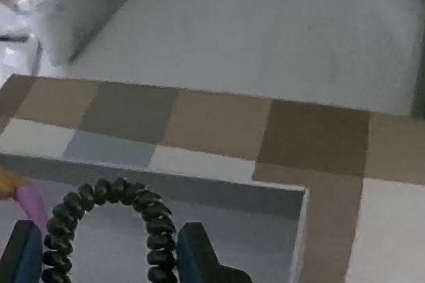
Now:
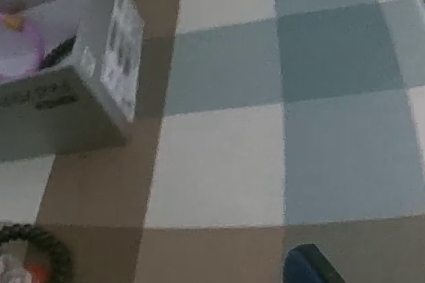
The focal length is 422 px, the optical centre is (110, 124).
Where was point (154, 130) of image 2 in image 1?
out of view
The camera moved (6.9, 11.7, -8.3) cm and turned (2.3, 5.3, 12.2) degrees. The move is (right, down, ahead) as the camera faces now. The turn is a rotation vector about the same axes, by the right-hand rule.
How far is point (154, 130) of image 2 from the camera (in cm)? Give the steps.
In image 1: out of view, so can't triangulate
Depth ~ 21.9 cm
